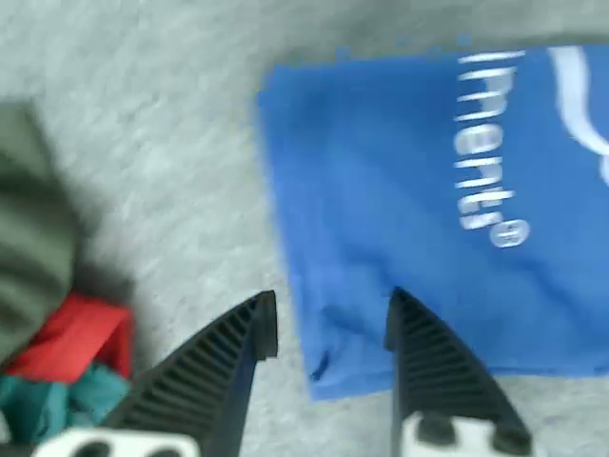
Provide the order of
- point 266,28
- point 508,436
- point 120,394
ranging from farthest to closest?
point 120,394 → point 266,28 → point 508,436

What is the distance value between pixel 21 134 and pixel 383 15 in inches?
5.83

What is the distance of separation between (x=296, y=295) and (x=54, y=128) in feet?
0.407

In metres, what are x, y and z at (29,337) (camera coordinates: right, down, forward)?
(-0.100, 0.039, 0.156)

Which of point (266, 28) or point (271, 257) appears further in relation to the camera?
point (271, 257)

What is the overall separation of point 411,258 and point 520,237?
0.163ft

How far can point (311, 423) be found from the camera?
0.227 m

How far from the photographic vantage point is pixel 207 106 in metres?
0.174

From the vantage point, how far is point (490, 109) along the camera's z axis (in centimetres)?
17.5

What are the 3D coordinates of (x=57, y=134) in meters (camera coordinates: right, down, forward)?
(-0.100, -0.039, 0.177)

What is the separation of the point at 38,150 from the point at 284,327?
0.129 metres

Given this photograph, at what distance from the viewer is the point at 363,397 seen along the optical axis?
0.730 ft

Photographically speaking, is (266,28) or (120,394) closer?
(266,28)

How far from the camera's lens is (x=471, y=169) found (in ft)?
0.596

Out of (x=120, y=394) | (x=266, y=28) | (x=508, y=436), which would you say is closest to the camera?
(x=508, y=436)

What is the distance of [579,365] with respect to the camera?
21.0 centimetres

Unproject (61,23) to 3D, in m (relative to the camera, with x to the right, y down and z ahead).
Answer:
(-0.092, -0.079, 0.164)

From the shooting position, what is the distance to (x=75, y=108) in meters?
0.174

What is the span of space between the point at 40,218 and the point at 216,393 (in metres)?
0.116

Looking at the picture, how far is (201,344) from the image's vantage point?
0.106 m

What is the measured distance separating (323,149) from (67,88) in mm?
105

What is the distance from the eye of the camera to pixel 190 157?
181 mm

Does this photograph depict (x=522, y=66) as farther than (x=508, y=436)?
Yes
